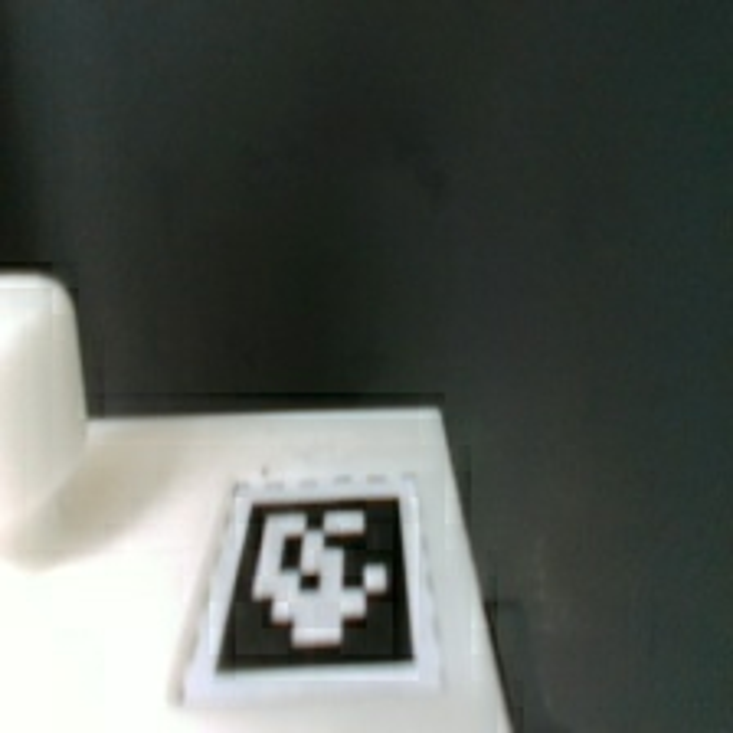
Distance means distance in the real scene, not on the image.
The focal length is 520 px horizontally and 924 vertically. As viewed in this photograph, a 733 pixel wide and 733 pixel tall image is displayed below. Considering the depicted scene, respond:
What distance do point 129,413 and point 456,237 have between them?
92mm

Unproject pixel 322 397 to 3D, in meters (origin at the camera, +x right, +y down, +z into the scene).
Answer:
(-0.014, 0.006, 0.142)

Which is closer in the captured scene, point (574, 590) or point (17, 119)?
point (17, 119)

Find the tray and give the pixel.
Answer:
(312,584)

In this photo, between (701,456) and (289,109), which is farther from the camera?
(701,456)

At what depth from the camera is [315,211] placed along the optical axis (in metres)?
0.13

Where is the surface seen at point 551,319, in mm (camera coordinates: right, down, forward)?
(48, -6, 139)

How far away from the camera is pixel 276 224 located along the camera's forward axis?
13.3cm

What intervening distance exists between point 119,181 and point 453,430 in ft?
0.31

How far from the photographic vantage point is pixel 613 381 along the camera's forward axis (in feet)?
0.47

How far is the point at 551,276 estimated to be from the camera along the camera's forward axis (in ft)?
0.45

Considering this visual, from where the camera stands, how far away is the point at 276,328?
13.8cm

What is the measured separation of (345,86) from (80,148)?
2.61 inches

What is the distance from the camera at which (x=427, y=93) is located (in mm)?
128

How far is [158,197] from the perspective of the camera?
5.15 inches

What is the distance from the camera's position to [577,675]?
0.16 m

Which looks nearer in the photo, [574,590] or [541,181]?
[541,181]
